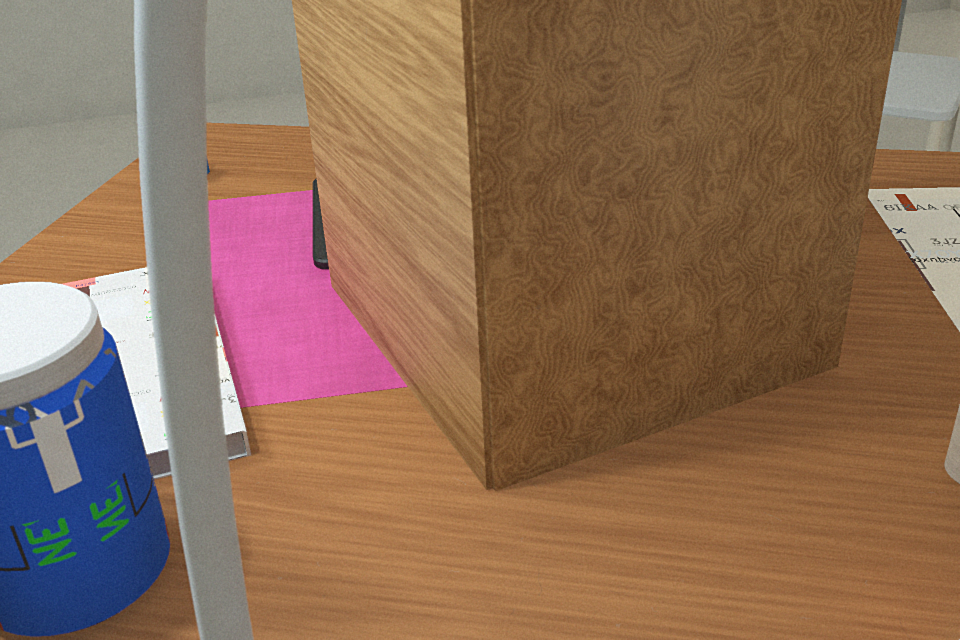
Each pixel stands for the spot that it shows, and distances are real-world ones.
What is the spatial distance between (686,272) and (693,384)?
0.230ft

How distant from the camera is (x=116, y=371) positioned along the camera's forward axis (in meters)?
0.402

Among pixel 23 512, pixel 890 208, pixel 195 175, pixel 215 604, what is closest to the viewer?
pixel 195 175

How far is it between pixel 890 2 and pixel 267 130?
0.619m

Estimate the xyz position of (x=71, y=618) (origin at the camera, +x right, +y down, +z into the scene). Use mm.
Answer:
(-170, 125, 415)

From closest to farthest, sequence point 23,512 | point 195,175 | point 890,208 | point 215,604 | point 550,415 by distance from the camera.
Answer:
point 195,175, point 215,604, point 23,512, point 550,415, point 890,208

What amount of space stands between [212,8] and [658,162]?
11.940 feet

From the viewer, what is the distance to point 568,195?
428mm

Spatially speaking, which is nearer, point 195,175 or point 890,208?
point 195,175

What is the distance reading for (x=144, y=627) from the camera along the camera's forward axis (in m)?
0.427

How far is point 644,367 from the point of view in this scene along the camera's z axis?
1.634ft

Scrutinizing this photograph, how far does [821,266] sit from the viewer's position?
0.523m

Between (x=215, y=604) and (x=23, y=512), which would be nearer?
(x=215, y=604)

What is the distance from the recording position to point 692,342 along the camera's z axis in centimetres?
50.5

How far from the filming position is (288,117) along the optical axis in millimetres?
3732

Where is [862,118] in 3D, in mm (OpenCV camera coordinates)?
(187, -98, 486)

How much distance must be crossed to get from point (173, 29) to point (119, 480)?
0.262 m

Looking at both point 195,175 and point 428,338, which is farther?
point 428,338

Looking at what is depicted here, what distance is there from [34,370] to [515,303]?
19.7cm

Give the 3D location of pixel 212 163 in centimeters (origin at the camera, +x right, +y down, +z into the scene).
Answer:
(-23.5, -13.8, 87.5)

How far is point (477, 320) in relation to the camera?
1.446 feet

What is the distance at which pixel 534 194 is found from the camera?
420 mm

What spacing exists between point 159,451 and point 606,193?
0.258m
